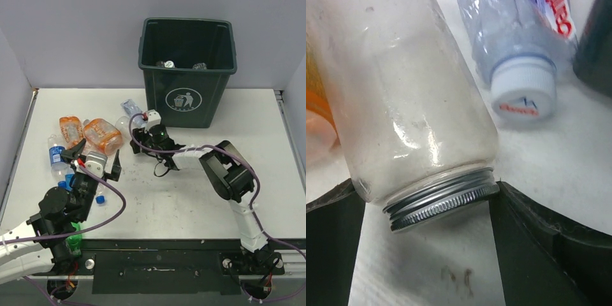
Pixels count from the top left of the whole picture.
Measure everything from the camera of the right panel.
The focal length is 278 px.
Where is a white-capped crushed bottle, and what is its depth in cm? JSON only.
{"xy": [521, 89], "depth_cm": 12.7}
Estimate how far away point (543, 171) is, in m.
0.15
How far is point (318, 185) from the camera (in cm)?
18.4
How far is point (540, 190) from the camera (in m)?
0.15
